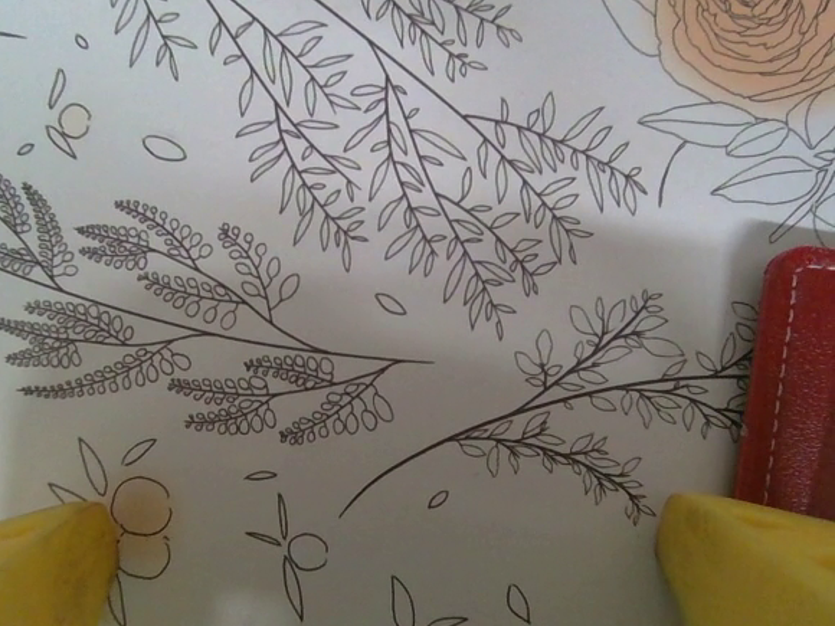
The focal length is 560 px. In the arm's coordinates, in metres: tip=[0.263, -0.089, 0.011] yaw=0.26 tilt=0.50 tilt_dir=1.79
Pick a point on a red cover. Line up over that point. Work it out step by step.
Red cover: at (785, 474)
Going straight down, the gripper lands at: (389, 521)
Error right in the image ≈ 0.061 m
Error up in the image ≈ 0.009 m
Image right, in the arm's axes = (cos(yaw), sin(yaw)) = (cos(0.26), sin(0.26)) = (0.966, 0.257)
Image up, in the arm's axes = (-sin(yaw), cos(yaw)) = (-0.257, 0.966)
Move = error right × image right + error up × image up = 0.061 × (0.966, 0.257) + 0.009 × (-0.257, 0.966) = (0.057, 0.024) m
New position = tip + move = (0.263, -0.089) + (0.057, 0.024) = (0.320, -0.065) m
Distance to move = √(0.057² + 0.024²) = 0.062 m
Lined up before moving (within 0.02 m)? 0.062 ≥ 0.02, so no
